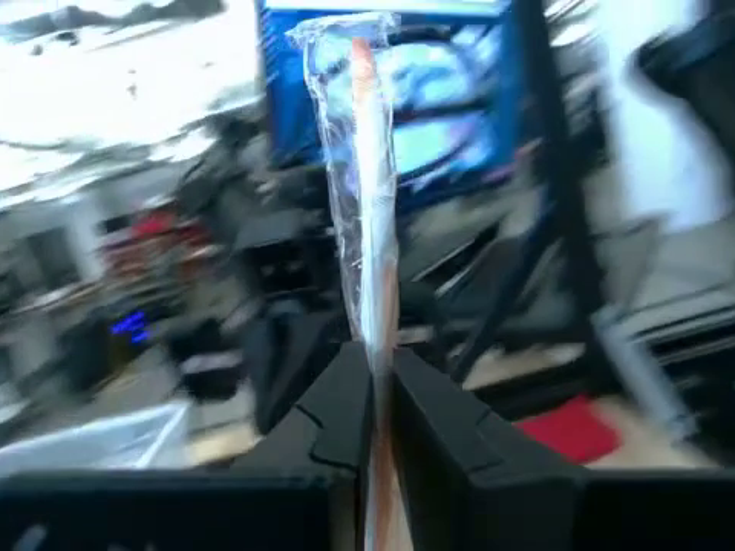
| pixel [686, 384] depth (cm) | 60.4 |
| measured depth of pixel [17, 156] (cm) | 400.1 |
| pixel [570, 264] or pixel [141, 95] farther away | pixel [141, 95] |
